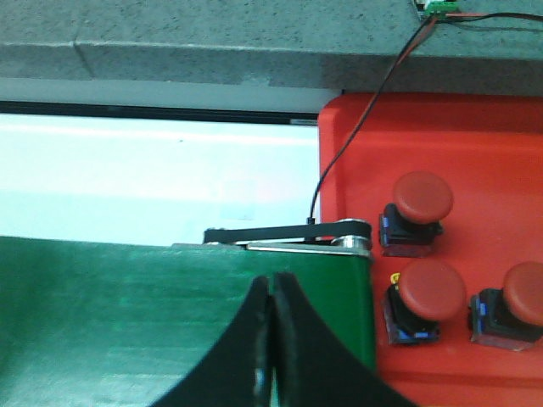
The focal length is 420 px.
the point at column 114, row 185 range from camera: 37.8 cm
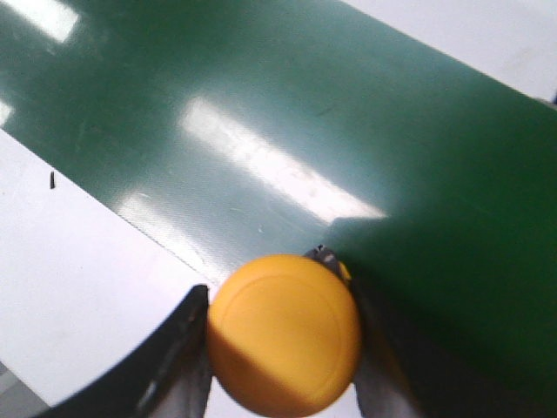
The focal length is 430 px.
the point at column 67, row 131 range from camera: 23.6 cm
